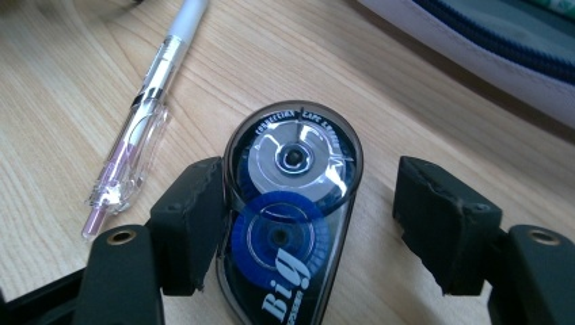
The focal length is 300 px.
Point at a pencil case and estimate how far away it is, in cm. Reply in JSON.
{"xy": [506, 37], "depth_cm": 9.0}
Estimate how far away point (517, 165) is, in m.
0.111
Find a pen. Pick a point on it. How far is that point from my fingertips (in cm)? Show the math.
Where the fingertips would meet: pixel (310, 179), depth ≈ 11.2 cm
Pen: pixel (126, 165), depth ≈ 11.3 cm
Forward = object depth - fingertip depth = 11.3 - 11.2 = 0.1 cm
Right of the fingertips ≈ -7.1 cm
Down from the fingertips ≈ -0.5 cm
Total distance = √(forward² + right² + down²) = √(0.1² + (-7.1)² + (-0.5)²) = 7.1 cm
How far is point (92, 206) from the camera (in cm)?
10.7
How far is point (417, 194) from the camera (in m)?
0.080
